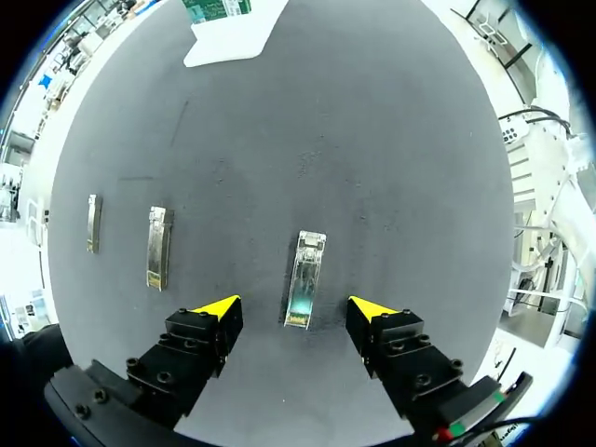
Taking depth into account, what's the distance between the module @ column 305, row 278 and the mat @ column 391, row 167? (in inches) No need to be exact. Leave out the unit.
4
Check whether the module measures more than 1.4 inches from side to side. Answer yes or no.
No
